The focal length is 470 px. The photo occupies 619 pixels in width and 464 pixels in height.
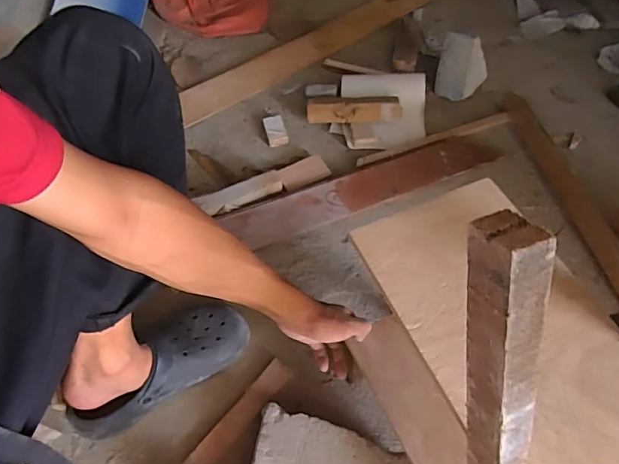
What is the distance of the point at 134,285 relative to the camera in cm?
52.6

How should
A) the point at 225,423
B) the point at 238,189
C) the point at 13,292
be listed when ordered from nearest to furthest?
the point at 13,292 < the point at 225,423 < the point at 238,189

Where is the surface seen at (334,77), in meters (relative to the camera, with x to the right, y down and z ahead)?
(0.054, -0.349, 1.074)

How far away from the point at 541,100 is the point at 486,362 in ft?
3.242

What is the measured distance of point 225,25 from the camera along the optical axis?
115.0cm

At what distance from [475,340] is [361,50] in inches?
40.26

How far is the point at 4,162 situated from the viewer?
0.910 feet

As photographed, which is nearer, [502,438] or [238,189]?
[502,438]

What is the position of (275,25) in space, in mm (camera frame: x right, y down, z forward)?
(-90, -534, 1217)

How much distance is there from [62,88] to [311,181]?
0.585 metres

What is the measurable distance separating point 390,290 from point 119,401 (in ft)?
1.374

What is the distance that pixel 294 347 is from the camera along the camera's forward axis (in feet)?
2.408

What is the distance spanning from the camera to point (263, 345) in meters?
0.736

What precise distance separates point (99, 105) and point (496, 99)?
923mm

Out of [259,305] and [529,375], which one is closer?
[529,375]

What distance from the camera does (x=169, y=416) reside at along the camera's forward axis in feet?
2.271

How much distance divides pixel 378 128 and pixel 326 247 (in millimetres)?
295

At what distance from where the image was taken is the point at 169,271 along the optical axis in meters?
0.414

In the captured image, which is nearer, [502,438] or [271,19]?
[502,438]

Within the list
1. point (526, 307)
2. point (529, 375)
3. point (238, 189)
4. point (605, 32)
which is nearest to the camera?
point (526, 307)

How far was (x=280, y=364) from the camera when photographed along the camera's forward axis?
714mm

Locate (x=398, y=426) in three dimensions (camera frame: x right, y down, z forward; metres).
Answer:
(0.101, 0.224, 0.554)

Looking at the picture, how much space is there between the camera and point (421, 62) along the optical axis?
111.8cm
